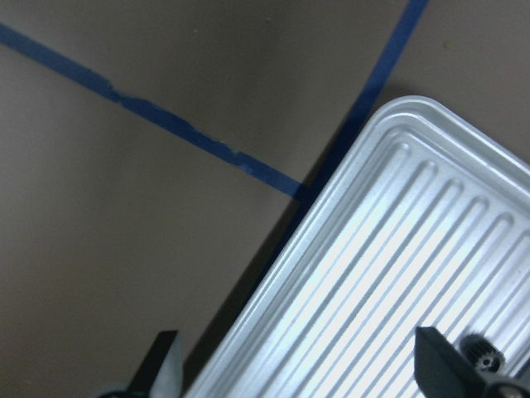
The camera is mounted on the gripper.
In the gripper's frame of reference, is the ribbed metal tray @ [412, 238] up or down from the jaws' axis, and how much? Up by 25 mm.
How far forward is the ribbed metal tray @ [412, 238], measured from the fingertips along where the gripper points? About 81 mm.
Find the left/right offset of the ribbed metal tray @ [412, 238] relative to the tips of the gripper. Right by 78 mm.
